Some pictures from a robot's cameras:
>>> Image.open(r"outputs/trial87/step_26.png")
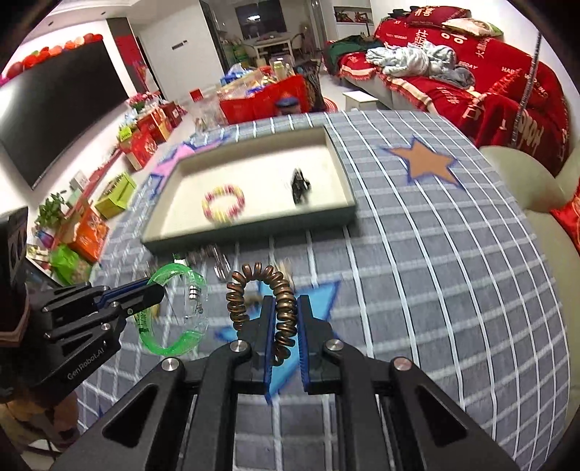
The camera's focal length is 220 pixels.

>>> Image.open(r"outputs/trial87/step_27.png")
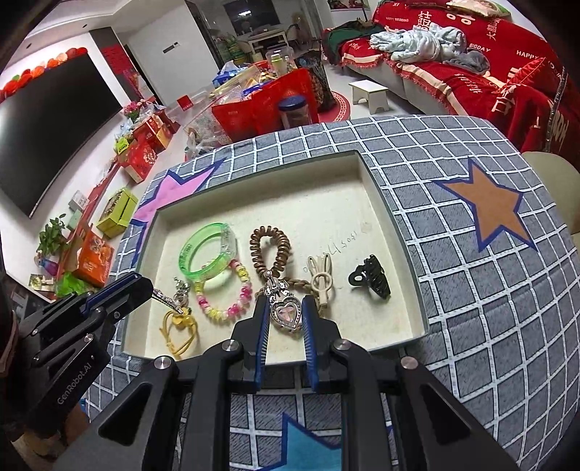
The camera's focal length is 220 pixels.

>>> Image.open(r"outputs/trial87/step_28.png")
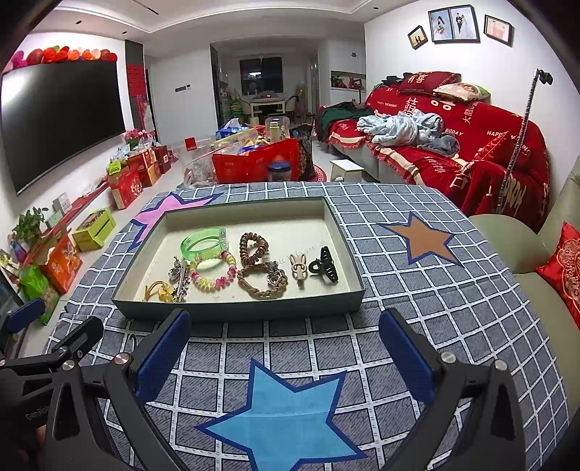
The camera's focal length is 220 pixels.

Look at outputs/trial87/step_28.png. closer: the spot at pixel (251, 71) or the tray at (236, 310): The tray at (236, 310)
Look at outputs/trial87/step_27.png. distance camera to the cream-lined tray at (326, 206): 0.243 m
